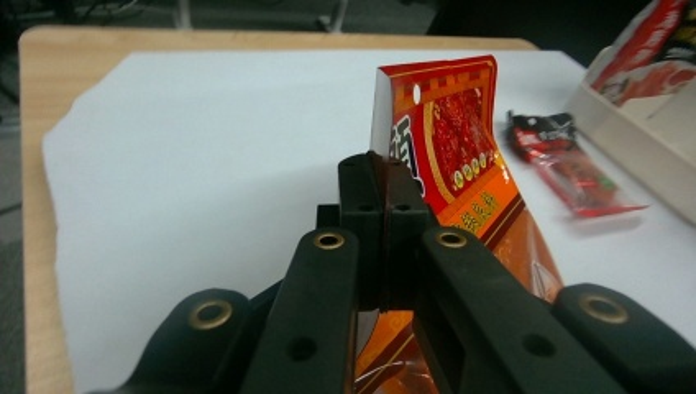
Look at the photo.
(1) How much distance separates the camera from point (x=549, y=28) in centimeters?
Solution: ~121.2 cm
(2) So how far away from us is point (x=345, y=155) in this picture in centimeters?
Solution: ~31.4 cm
(3) what is distance of point (x=97, y=345) to the camera
I need it in centimeters.
Solution: ~17.2 cm
(4) how far is it point (x=549, y=28) to point (x=301, y=76)
I need it in centimeters.
Solution: ~120.4 cm
